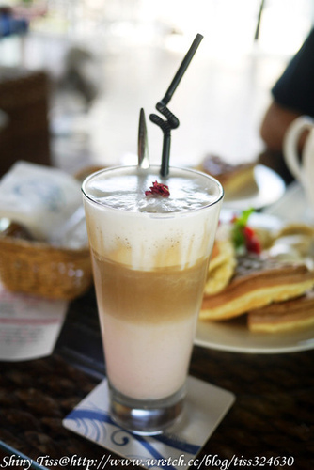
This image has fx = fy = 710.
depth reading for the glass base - 18.1 inches.
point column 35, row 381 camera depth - 19.6 inches.
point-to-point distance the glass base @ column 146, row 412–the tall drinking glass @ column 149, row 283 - 3.6 inches.
